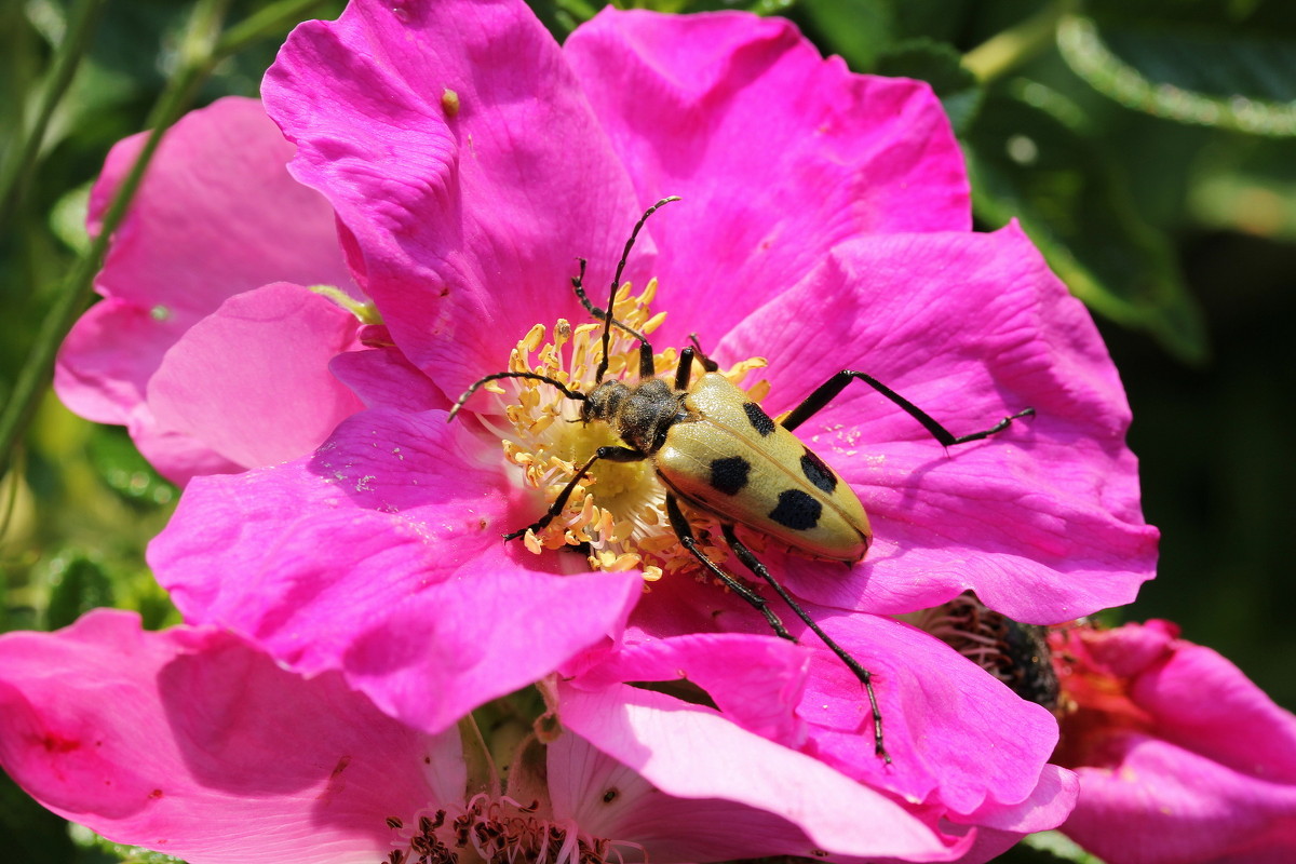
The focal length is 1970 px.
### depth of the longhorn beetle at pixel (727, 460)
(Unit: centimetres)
11.6 cm

